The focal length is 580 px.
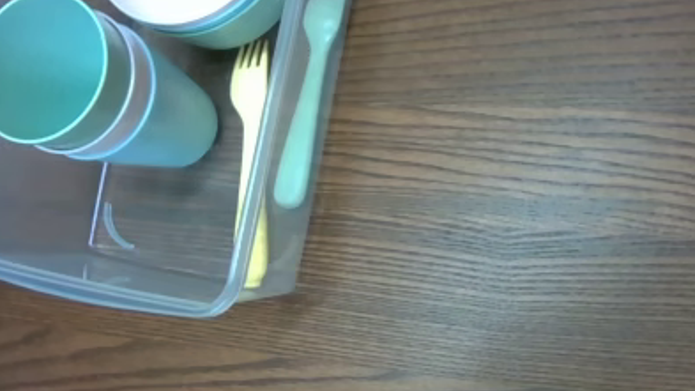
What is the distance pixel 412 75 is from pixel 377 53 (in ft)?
0.092

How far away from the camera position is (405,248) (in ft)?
1.139

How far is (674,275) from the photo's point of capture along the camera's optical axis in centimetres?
29.6

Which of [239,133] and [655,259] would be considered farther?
[239,133]

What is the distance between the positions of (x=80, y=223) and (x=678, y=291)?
376 mm

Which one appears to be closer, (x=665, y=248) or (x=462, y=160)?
(x=665, y=248)

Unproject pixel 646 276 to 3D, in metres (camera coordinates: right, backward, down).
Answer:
(0.166, -0.301, 0.045)

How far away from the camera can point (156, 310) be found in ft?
0.913

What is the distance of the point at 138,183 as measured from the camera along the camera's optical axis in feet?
1.359

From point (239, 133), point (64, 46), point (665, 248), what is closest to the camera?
point (665, 248)

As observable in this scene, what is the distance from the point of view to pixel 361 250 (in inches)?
14.02

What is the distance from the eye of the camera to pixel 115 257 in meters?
0.411

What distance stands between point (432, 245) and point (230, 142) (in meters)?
0.154

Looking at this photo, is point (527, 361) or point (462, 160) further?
point (462, 160)

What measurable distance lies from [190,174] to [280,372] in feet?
0.483

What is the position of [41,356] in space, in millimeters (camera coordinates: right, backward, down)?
(-214, -417, 114)

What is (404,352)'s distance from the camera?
0.337 metres

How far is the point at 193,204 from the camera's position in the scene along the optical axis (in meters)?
0.399

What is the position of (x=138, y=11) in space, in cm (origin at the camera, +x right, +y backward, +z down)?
(-12.0, -35.4, -10.6)

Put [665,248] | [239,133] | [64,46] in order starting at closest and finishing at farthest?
[665,248], [64,46], [239,133]

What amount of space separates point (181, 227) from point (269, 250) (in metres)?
0.114

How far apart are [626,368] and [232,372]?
239 millimetres

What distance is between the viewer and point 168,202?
1.328ft
